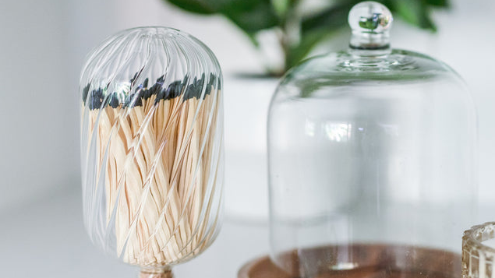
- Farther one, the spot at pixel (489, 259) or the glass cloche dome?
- The glass cloche dome.
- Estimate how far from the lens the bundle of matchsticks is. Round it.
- 59 cm.
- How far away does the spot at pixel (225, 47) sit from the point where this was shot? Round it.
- 102 cm.
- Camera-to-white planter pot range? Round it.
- 88 cm.
